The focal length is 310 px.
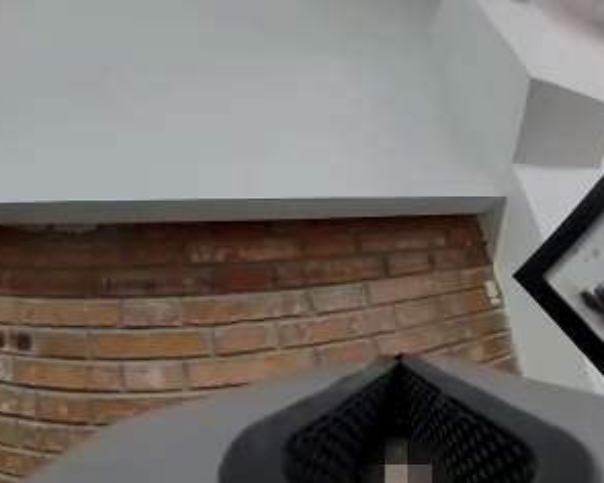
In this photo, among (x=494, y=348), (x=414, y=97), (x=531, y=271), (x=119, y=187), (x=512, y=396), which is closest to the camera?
(x=512, y=396)

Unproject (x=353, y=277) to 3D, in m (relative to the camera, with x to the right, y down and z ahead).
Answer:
(0.107, 0.079, 0.664)

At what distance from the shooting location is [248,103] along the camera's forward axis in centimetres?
63.7

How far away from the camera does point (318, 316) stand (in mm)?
630

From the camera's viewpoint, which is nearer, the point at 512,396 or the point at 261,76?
the point at 512,396

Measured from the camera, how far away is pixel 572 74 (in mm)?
535

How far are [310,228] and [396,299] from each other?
0.25 m

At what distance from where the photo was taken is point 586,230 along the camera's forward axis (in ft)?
0.45

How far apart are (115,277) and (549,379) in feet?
3.06

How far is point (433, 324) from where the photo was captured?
638 mm

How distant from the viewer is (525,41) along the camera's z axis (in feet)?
1.81

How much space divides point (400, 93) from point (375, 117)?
13.3cm

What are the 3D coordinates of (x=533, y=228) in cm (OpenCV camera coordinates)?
(50.1, -1.7, 55.1)

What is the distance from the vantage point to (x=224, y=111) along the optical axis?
2.036 ft

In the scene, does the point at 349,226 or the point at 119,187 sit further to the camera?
the point at 349,226

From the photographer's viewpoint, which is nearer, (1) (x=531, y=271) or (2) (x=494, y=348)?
(1) (x=531, y=271)

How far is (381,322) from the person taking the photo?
0.63 metres

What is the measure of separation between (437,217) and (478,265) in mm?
164

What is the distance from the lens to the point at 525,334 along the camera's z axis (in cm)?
59.4

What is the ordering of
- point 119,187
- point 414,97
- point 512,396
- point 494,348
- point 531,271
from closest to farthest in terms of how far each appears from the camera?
point 512,396 → point 531,271 → point 119,187 → point 494,348 → point 414,97

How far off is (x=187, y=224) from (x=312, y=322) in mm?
328

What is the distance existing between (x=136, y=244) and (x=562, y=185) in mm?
1002

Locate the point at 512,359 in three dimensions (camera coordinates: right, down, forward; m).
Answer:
(0.484, 0.306, 0.614)
